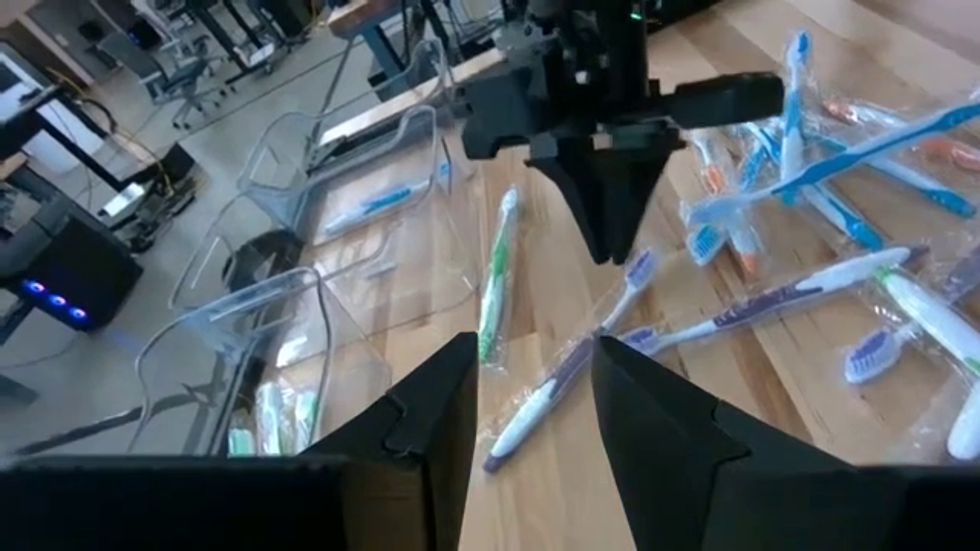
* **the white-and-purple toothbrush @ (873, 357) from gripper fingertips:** 229 millimetres
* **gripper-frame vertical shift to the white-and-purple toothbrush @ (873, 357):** down: 66 millimetres
